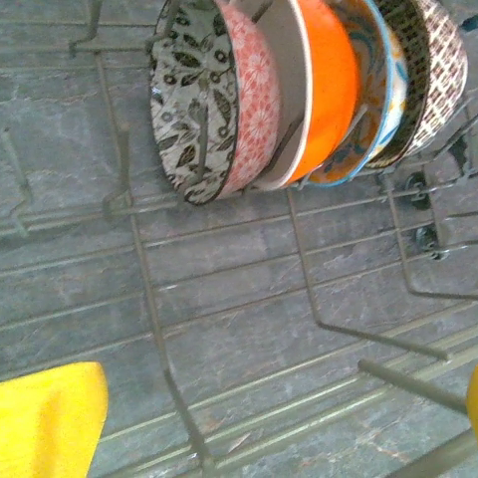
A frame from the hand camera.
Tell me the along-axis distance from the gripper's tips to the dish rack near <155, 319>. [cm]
About 15.1cm along the axis.

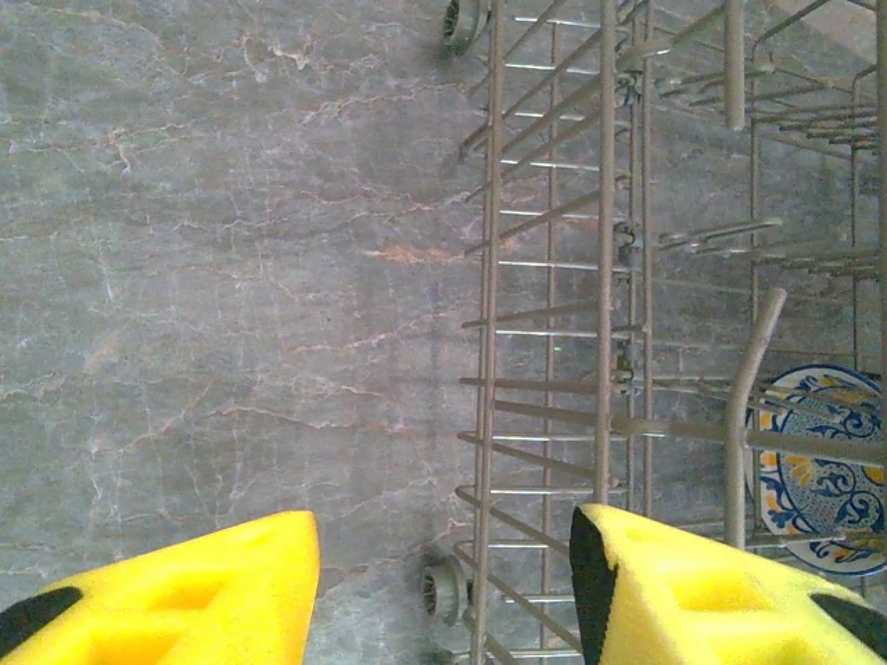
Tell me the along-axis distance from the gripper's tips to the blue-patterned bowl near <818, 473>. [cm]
About 21.6cm along the axis.

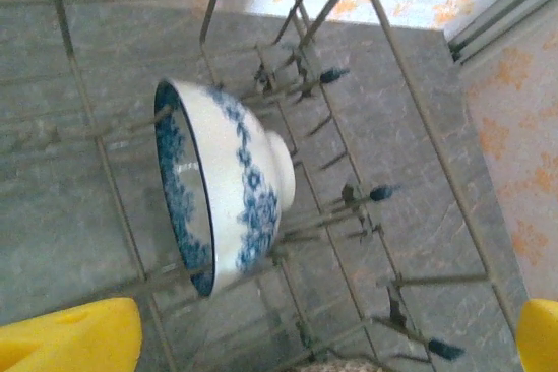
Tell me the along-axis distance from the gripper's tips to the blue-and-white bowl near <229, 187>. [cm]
About 7.9cm along the axis.

